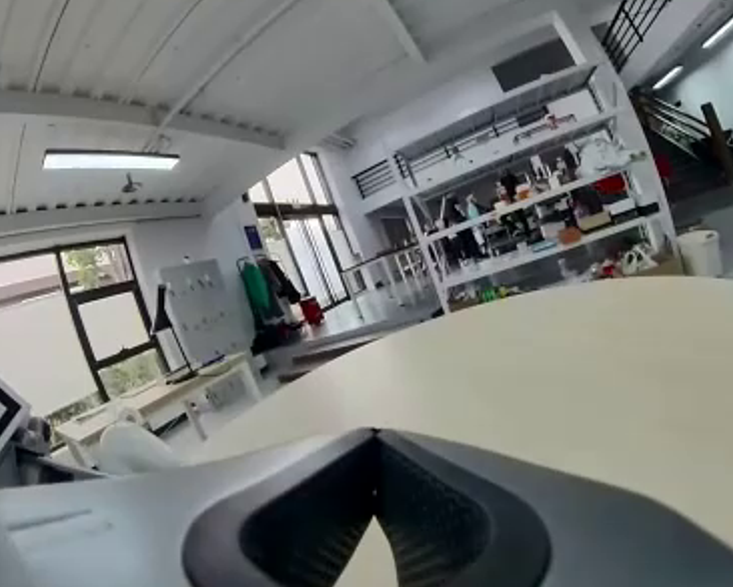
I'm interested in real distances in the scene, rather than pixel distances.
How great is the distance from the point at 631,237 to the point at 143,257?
17.500 ft

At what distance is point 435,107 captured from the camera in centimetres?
529.5

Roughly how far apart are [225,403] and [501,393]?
3976mm

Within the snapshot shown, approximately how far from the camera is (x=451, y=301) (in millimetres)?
2505

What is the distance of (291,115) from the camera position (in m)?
2.94

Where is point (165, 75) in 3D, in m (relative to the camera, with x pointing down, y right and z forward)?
(-1.575, -1.506, 1.683)

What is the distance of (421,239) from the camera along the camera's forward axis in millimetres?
2366

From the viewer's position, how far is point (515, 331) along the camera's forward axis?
1.898ft

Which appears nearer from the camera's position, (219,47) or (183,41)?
(183,41)

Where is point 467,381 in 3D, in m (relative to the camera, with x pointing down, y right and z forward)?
(0.147, 0.165, 0.471)

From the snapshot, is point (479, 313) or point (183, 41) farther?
point (183, 41)

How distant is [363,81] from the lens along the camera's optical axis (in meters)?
2.73

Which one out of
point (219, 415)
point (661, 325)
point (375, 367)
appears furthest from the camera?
point (219, 415)

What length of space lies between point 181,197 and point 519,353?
4.53 m

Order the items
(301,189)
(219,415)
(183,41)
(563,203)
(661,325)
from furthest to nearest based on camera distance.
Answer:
(301,189) → (563,203) → (219,415) → (183,41) → (661,325)

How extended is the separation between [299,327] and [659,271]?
465.7cm

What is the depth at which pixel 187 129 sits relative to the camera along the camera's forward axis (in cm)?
221.3

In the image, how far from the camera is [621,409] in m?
0.24

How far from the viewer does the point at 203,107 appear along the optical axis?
7.350ft

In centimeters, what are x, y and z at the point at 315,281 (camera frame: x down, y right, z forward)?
(-21.8, -93.1, 544.6)

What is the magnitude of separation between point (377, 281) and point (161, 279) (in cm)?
441.8

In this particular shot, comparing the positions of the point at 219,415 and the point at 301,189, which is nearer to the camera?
the point at 219,415

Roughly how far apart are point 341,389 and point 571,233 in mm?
2161
